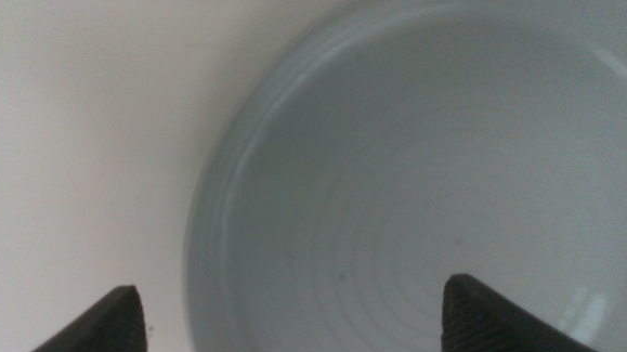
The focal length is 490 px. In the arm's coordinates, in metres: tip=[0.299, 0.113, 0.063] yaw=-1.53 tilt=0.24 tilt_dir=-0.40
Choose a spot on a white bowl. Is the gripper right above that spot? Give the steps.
White bowl: at (418, 163)
Spot straight below the gripper: (280, 257)
Offset right in the picture ≈ 0.048 m
Offset up in the picture ≈ 0.029 m
Picture right, in the arm's axes = (cos(yaw), sin(yaw)) = (cos(-1.53), sin(-1.53)) = (0.041, -0.999)
Picture up, in the arm's axes = (-sin(yaw), cos(yaw)) = (0.999, 0.041)
Move = offset right × picture right + offset up × picture up = 0.048 × (0.041, -0.999) + 0.029 × (0.999, 0.041) = (0.031, -0.047) m
Goal = tip + move = (0.299, 0.113) + (0.031, -0.047) = (0.330, 0.066) m
Distance to move = √(0.031² + (-0.047)²) = 0.056 m
Lined up (within 0.02 m)? 0.056 ≥ 0.02, so no
